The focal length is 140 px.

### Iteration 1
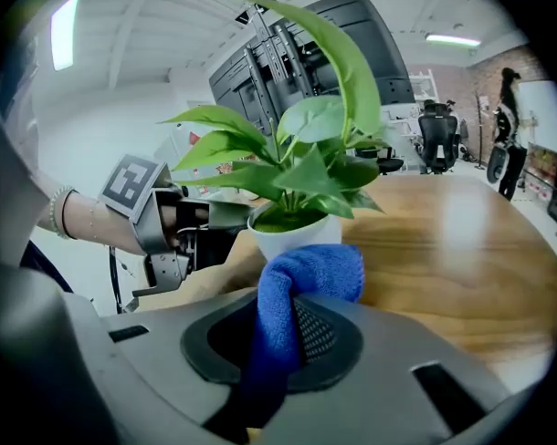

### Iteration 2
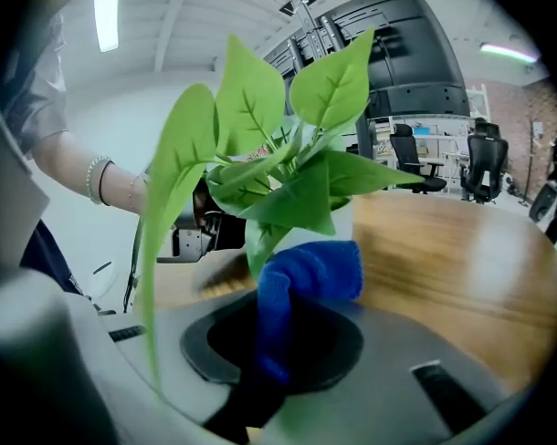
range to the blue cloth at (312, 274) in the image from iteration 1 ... 10.1 centimeters.
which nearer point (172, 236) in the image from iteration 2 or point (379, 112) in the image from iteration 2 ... Point (172, 236) in the image from iteration 2.
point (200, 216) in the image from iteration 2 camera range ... 14.9 centimeters.
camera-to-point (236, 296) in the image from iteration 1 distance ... 8.7 centimeters.
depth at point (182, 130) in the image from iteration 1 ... 113.2 centimeters.
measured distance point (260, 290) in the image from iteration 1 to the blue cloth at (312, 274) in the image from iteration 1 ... 4.1 centimeters.
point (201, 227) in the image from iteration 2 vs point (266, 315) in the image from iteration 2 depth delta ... 7.4 centimeters.
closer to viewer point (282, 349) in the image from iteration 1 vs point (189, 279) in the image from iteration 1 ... Point (282, 349) in the image from iteration 1.
